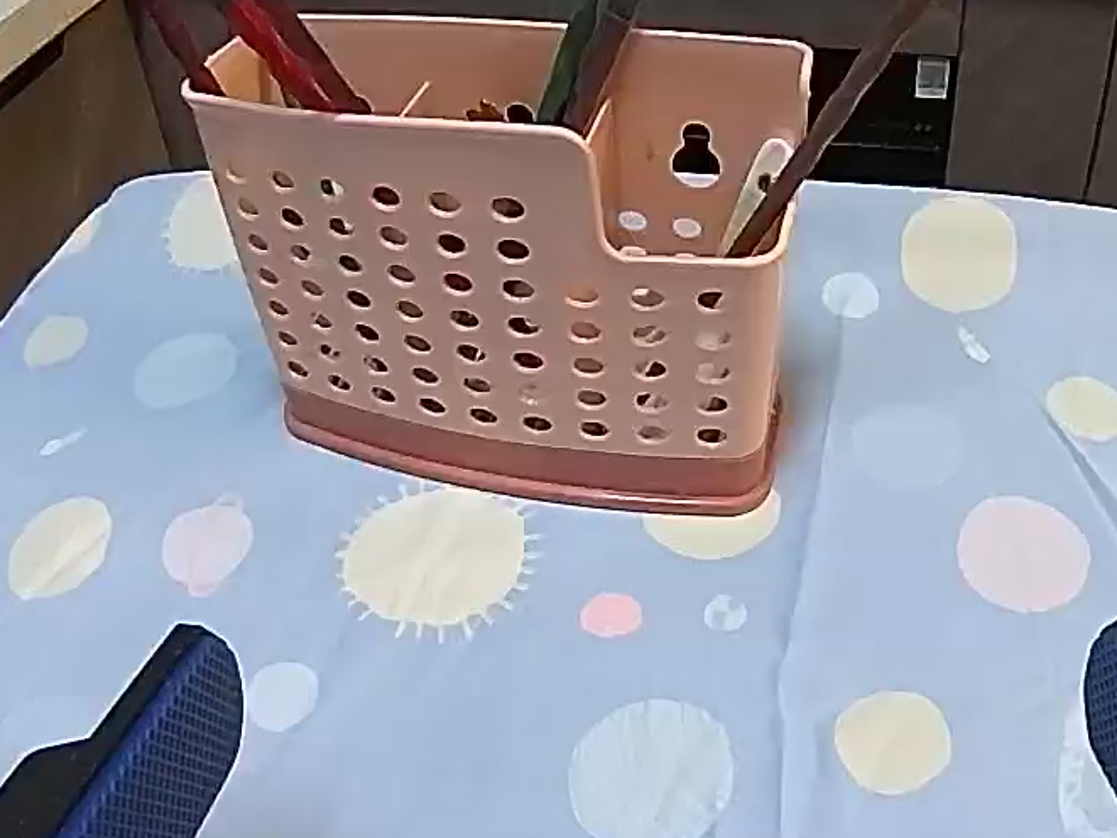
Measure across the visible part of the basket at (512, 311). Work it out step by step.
True span: about 15.9 cm
Edge pixels: (460, 483), (505, 20)
Apparent span = sqrt((505 - 460)^2 + (483 - 20)^2) = 465 px
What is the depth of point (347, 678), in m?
0.300
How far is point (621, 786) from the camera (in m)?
0.274
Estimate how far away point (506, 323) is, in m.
0.312
